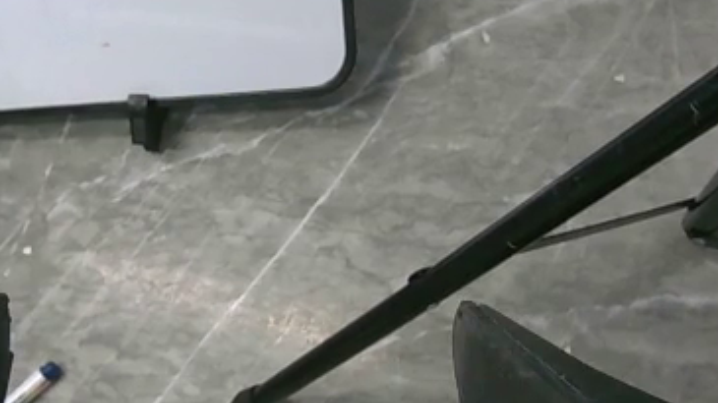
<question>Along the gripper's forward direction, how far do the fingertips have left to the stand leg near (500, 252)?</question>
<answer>roughly 7.9 cm</answer>
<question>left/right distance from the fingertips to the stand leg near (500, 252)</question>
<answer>right by 8.7 cm</answer>
